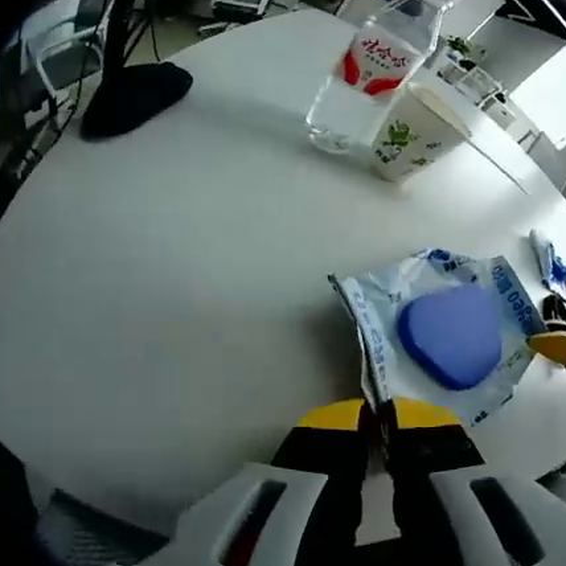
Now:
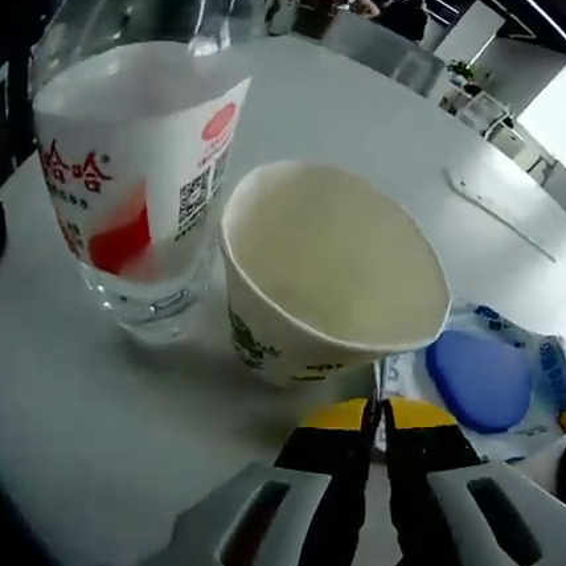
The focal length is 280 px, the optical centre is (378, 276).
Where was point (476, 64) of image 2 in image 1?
[473, 40]
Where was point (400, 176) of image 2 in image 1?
hidden
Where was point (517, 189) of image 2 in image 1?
[503, 146]
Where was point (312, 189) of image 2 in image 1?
[421, 95]
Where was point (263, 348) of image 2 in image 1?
[411, 137]
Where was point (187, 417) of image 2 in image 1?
[351, 181]
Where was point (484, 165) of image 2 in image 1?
[477, 124]
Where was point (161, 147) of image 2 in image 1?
[415, 64]
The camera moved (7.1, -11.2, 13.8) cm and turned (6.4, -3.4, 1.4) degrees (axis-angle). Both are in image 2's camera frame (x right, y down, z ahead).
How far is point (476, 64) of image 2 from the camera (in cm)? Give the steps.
Same point in image 1: (473, 40)
Lens distortion: too large to triangulate
Depth by eye ≈ 441.5 cm
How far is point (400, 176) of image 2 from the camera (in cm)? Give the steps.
Same point in image 1: hidden, so can't triangulate
Depth by eye ≈ 30.3 cm
